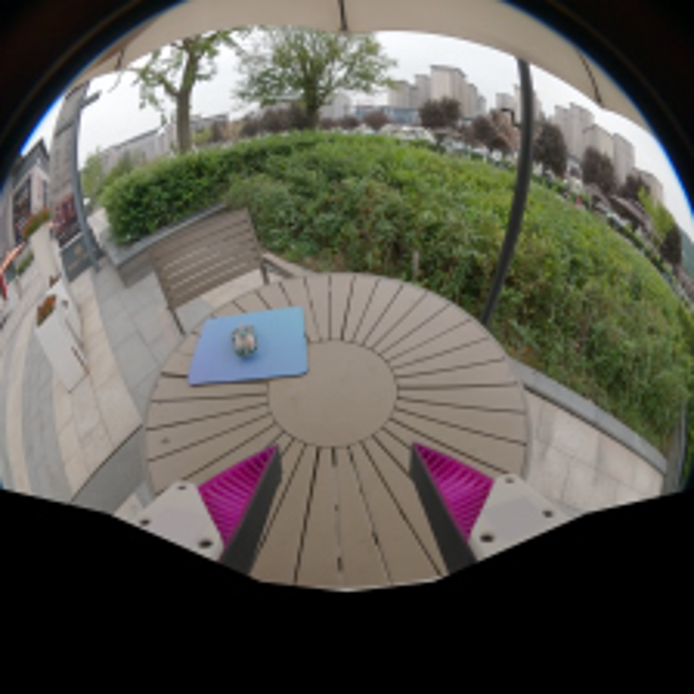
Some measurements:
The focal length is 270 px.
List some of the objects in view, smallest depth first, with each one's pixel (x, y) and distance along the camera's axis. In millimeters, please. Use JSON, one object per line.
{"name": "small metallic object", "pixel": [243, 339], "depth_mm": 537}
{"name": "blue mat", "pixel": [283, 351], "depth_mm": 560}
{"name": "brown wooden chair", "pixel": [221, 243], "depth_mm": 1008}

